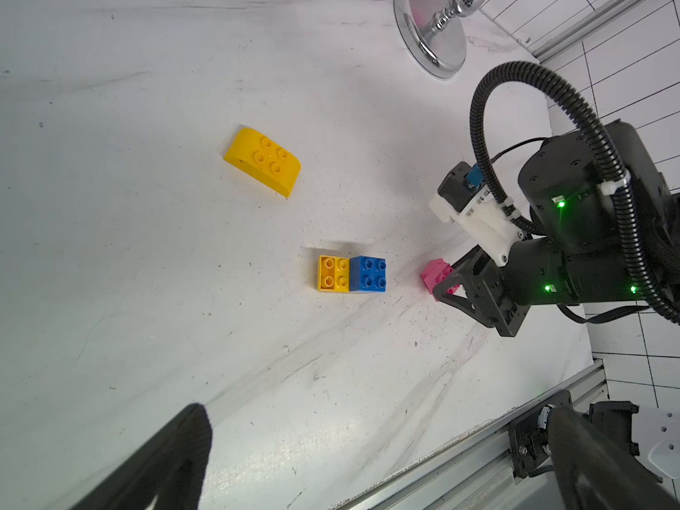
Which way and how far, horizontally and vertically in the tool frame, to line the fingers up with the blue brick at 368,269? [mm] Shift 13 mm left and 77 mm down.
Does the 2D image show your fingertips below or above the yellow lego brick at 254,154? The fingertips appear below the yellow lego brick at 254,154 in the 2D image.
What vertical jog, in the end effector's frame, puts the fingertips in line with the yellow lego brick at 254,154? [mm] You'd move 25 mm up.
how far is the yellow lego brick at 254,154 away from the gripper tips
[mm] 246 mm from the fingertips.
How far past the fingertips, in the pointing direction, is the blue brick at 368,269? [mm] 205 mm.
